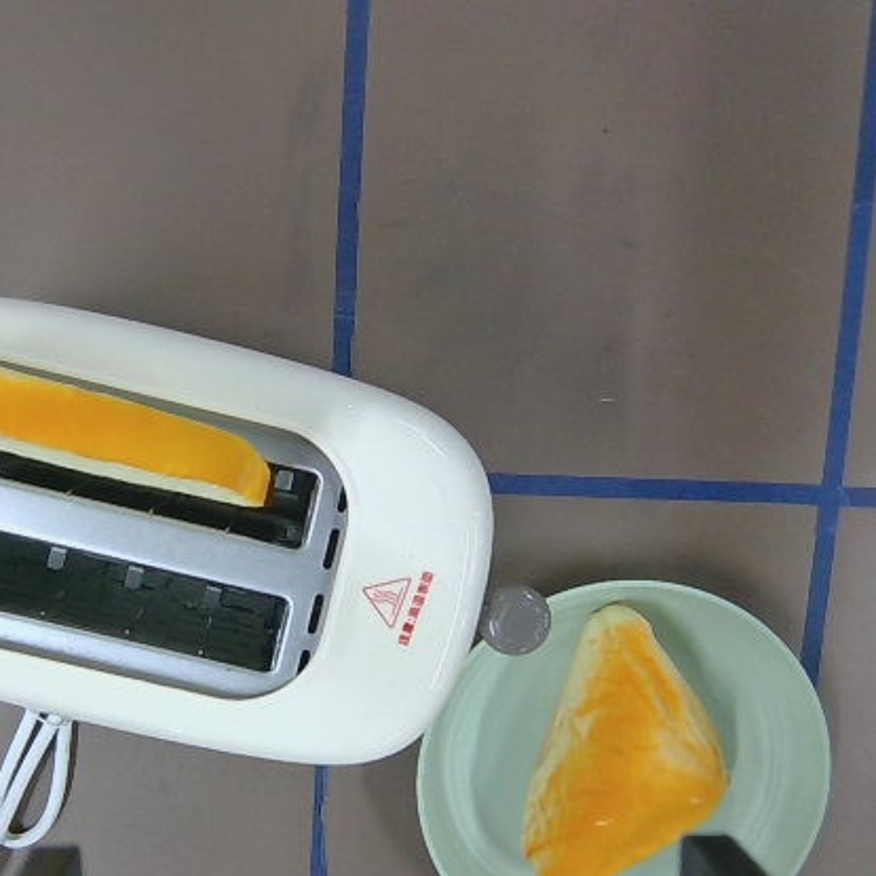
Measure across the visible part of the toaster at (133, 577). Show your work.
Physical size: about 12.9 cm
Edges: (100, 725), (189, 336)
Size in pixels = sqrt((189 - 100)^2 + (725 - 336)^2) = 399 px
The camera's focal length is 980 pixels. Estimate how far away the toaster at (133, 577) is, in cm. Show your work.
Depth = focal length * physical size / size in pixels = 980 * 12.9 / 399 = 31.7 cm
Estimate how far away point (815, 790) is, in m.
0.473
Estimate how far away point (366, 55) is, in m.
0.446
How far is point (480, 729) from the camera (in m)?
0.488
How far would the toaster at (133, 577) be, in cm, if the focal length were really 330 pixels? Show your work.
Depth = focal length * physical size / size in pixels = 330 * 12.9 / 399 = 10.7 cm
